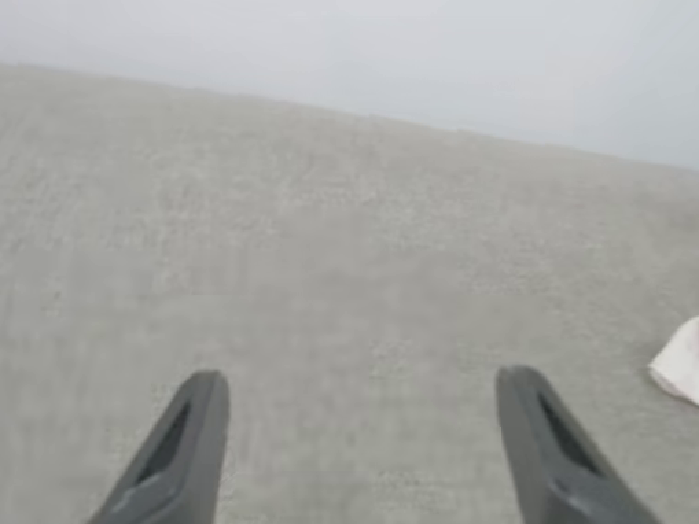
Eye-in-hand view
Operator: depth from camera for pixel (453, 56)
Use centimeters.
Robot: 52 centimeters
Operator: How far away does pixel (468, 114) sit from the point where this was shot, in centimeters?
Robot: 55 centimeters
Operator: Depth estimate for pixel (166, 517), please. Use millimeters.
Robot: 77 millimeters
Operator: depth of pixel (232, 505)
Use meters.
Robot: 0.17 meters
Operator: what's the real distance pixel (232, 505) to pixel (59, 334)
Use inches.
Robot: 3 inches
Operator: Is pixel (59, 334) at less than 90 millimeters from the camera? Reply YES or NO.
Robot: NO
